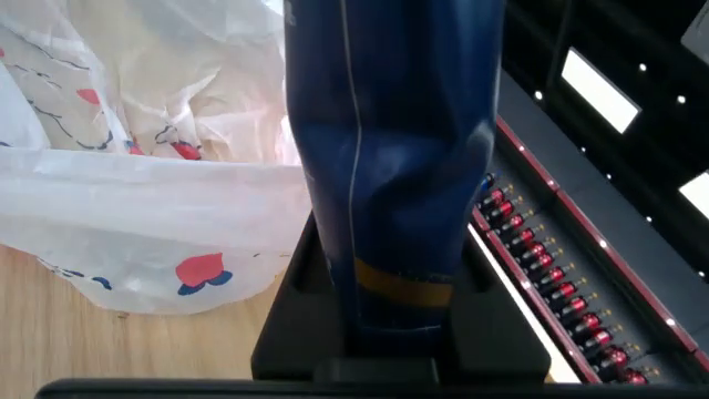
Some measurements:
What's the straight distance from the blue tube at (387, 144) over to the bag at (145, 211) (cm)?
10.0 cm.
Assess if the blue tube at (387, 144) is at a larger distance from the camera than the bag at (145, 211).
No.
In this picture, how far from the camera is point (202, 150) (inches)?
12.3 in.
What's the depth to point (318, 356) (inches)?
2.6 in.
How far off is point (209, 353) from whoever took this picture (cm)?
20.0 cm.
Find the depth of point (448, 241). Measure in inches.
2.4 in.
